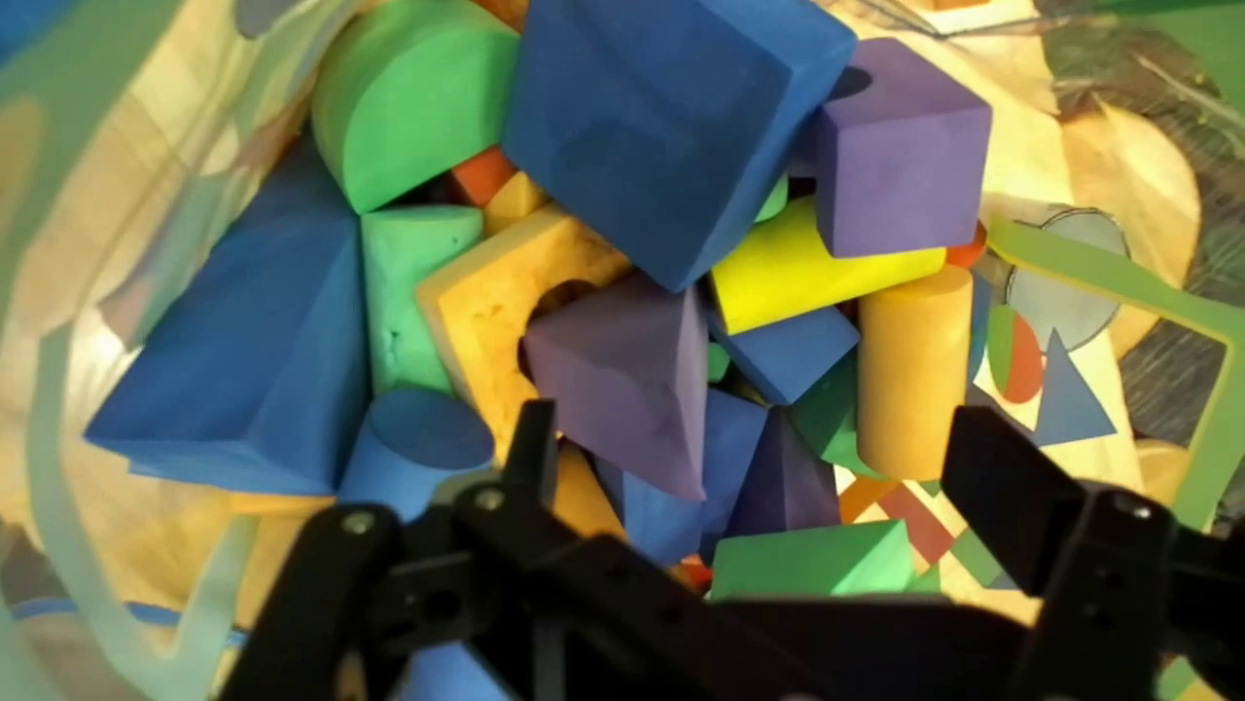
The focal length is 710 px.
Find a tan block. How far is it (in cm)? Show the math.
Pixel: (486, 303)
Edge pixels: (454, 379), (564, 214)
Apparent size = √((564 − 454)² + (379 − 214)²) = 198 px
Real size ≈ 6.0 cm
Distance = focal length × real size ÷ apparent size = 710 × 6.0 ÷ 198 = 21.5 cm
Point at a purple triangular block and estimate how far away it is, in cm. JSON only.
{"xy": [622, 375], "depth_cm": 18.6}
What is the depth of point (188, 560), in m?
0.210
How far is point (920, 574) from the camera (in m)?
0.289
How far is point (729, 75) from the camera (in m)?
0.170
